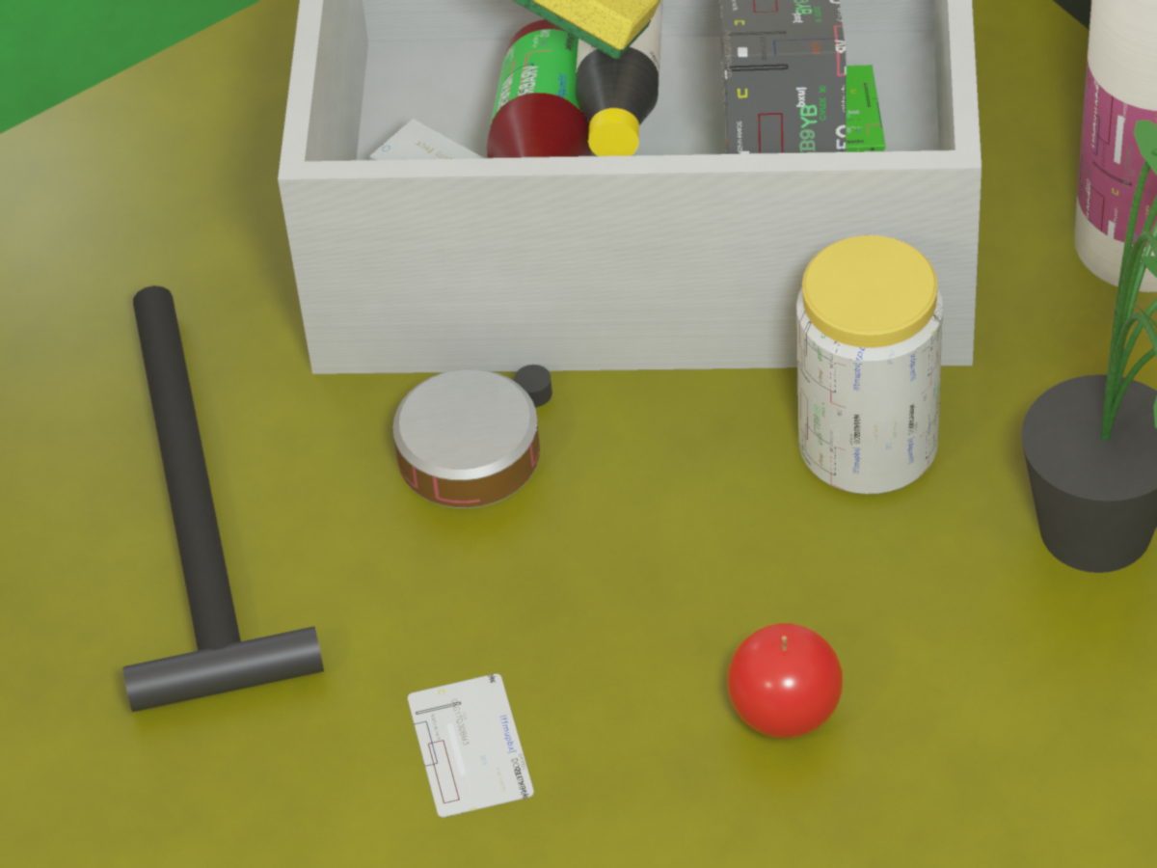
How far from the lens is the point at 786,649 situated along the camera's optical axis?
6.196 ft

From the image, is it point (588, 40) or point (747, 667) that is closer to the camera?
point (747, 667)

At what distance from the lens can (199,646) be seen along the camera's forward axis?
196.3cm

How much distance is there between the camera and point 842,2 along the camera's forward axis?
2253 millimetres

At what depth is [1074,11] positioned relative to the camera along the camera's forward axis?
2527 millimetres

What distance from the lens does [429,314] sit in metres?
2.070

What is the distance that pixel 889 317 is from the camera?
1925mm

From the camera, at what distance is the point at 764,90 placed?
2042 millimetres

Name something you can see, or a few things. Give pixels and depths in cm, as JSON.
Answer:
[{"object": "bottle", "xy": [619, 90], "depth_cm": 208.5}, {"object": "hammer", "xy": [200, 544], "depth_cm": 200.2}]

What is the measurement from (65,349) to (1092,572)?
644 mm

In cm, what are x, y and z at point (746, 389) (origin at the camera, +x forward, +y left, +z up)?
(208.7, -10.1, 2.7)

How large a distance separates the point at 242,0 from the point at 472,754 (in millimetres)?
1727

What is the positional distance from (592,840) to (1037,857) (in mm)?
240

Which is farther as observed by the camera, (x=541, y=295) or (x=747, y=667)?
(x=541, y=295)

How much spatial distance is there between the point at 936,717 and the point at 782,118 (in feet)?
1.227

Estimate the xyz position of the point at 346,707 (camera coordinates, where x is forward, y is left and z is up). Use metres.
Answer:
(1.954, 0.131, -0.154)

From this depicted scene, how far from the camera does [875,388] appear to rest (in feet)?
6.399

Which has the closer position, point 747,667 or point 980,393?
point 747,667
